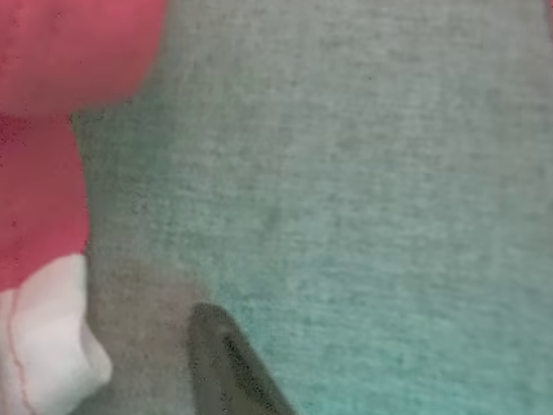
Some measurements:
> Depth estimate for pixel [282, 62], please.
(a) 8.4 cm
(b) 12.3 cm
b
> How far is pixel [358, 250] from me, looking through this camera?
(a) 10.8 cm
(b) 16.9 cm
a
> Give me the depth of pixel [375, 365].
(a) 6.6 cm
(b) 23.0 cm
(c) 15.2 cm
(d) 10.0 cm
d
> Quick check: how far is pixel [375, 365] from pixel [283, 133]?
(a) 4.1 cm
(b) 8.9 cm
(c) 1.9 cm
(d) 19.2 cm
a
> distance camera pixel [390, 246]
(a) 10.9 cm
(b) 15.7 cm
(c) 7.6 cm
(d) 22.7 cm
a
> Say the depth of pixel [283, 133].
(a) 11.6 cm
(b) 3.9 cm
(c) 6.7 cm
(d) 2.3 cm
a
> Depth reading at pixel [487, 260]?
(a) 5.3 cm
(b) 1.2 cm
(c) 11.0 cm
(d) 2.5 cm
c
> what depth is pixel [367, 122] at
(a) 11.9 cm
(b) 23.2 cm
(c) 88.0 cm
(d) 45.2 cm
a
